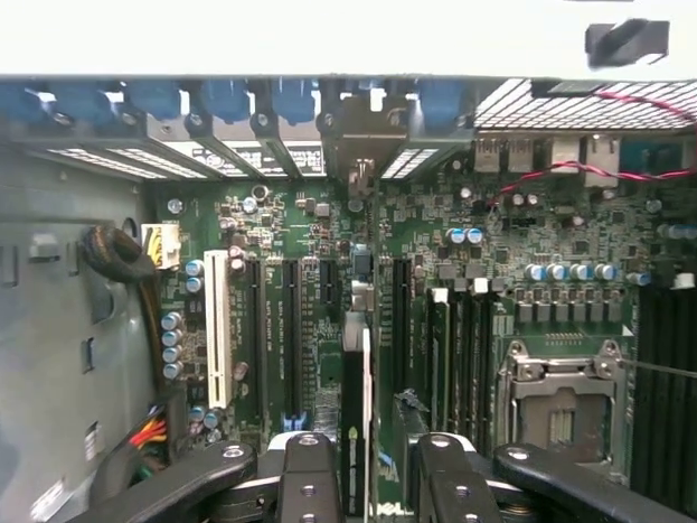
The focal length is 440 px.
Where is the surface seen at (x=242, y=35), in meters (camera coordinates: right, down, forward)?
(-0.023, -0.048, 0.094)

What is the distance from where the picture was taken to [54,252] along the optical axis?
0.547ft

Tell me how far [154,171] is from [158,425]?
0.128 metres

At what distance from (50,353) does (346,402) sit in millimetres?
115

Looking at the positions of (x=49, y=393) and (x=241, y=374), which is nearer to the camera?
(x=49, y=393)

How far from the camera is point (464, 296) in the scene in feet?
0.789

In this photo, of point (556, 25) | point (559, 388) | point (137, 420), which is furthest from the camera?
point (559, 388)

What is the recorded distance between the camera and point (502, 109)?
0.177 metres

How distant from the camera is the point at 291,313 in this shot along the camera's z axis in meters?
0.247

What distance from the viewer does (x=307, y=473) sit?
91 mm

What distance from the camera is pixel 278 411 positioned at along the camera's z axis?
0.251 m

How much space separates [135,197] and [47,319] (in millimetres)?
91

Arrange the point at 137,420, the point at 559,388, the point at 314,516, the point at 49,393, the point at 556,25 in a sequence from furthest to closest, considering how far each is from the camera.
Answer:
1. the point at 559,388
2. the point at 137,420
3. the point at 49,393
4. the point at 556,25
5. the point at 314,516

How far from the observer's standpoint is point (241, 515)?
3.56 inches

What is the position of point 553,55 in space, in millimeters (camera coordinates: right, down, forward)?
(45, -45, 96)

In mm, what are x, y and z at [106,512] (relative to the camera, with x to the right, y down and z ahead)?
(-43, 44, 76)

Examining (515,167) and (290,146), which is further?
(515,167)

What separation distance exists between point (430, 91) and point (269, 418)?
20.0 cm

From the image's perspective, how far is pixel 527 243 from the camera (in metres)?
0.250

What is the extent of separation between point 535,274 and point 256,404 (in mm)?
172

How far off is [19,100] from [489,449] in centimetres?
26.8

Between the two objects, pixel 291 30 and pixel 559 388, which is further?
pixel 559 388

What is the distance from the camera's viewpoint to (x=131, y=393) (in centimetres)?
22.5
